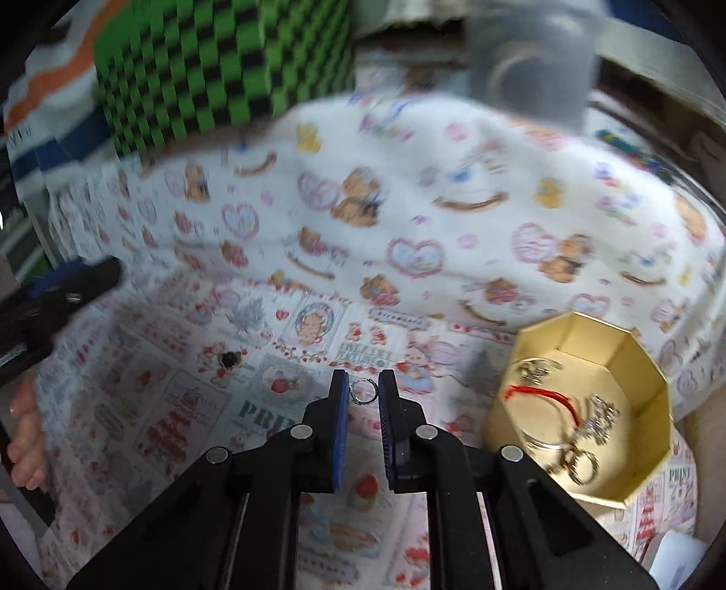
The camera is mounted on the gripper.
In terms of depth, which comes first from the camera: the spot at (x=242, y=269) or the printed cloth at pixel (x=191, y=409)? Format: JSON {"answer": "printed cloth at pixel (x=191, y=409)"}
